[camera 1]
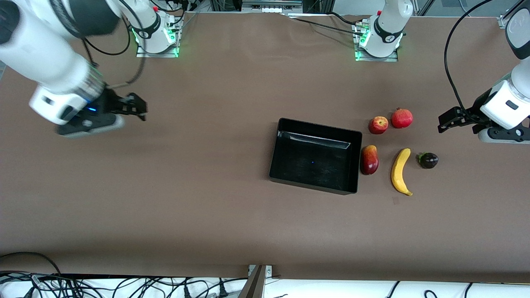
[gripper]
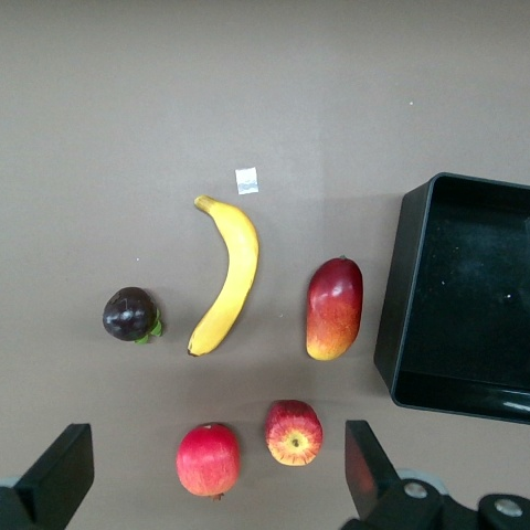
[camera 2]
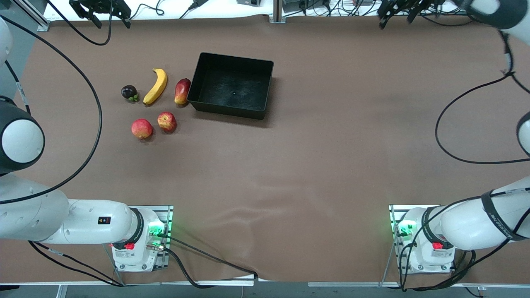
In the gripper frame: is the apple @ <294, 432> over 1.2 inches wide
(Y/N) Y.
